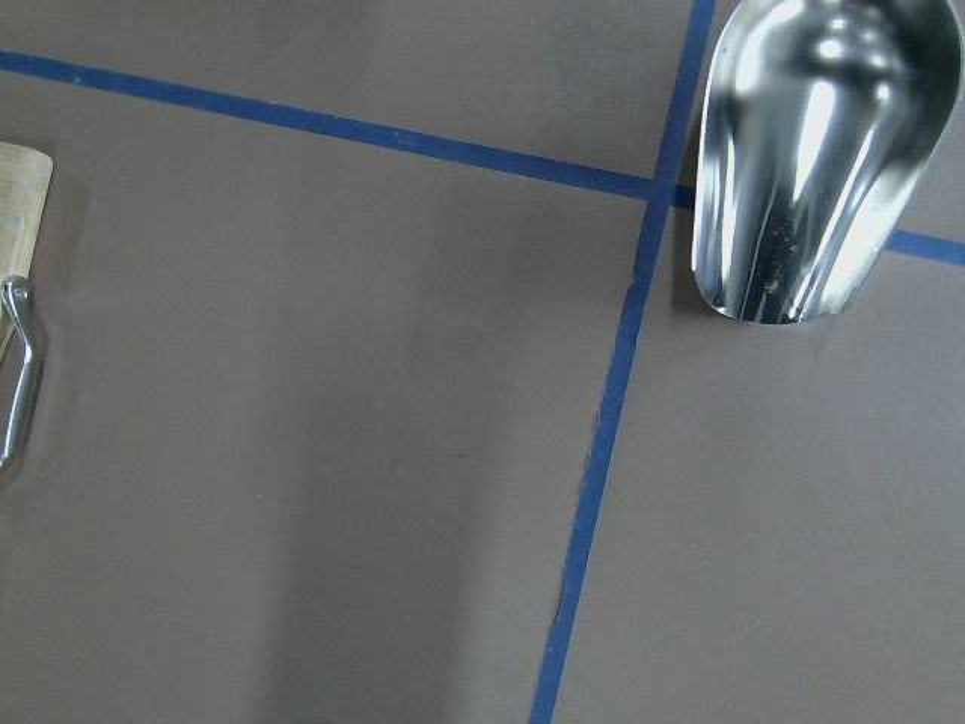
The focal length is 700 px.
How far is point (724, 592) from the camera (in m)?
0.313
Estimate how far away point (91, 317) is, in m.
0.336
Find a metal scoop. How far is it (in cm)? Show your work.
Position in the image: (822, 151)
Edge pixels: (699, 150), (926, 167)
Apparent size = √((926 − 699)² + (167 − 150)²) = 228 px
Real size ≈ 9.1 cm
Distance from the camera = focal length × real size ÷ apparent size = 700 × 9.1 ÷ 228 = 27.9 cm
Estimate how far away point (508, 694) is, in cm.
31.9
